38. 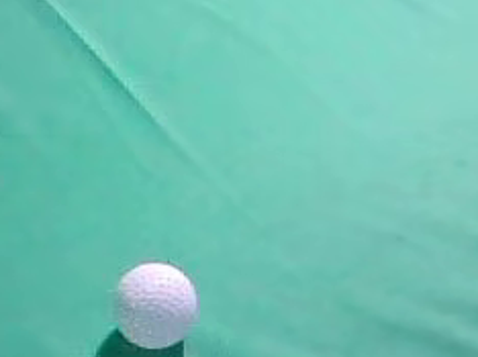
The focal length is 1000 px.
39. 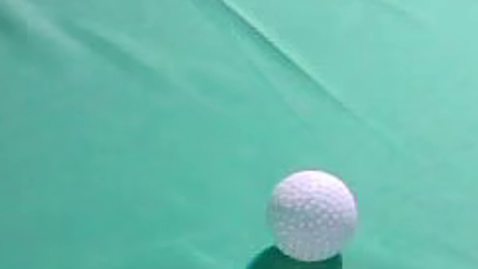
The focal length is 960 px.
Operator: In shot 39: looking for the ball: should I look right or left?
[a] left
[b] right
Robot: b
